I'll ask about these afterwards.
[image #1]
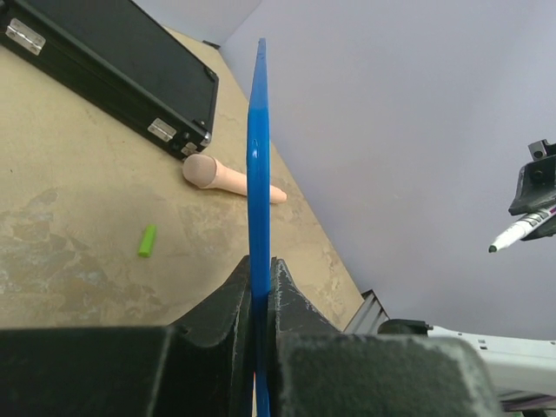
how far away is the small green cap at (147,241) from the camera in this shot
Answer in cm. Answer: Approximately 38.1 centimeters
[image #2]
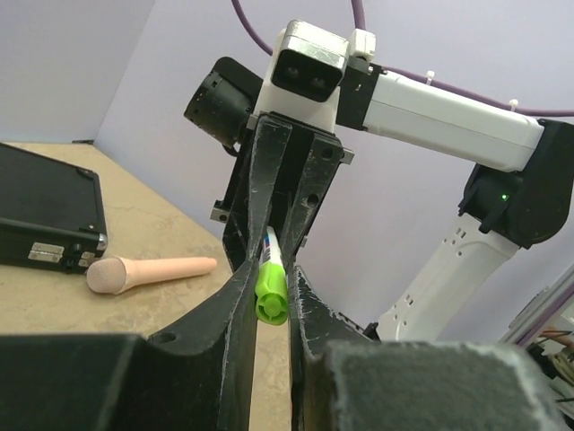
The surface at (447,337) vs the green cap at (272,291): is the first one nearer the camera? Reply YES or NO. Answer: NO
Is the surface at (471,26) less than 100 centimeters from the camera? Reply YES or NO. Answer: YES
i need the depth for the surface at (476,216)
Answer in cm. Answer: Approximately 40.5 centimeters
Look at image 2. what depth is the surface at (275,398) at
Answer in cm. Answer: Approximately 47.7 centimeters
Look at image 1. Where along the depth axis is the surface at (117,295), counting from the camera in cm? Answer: Approximately 32.9 centimeters
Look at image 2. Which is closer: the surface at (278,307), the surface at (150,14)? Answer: The surface at (278,307)
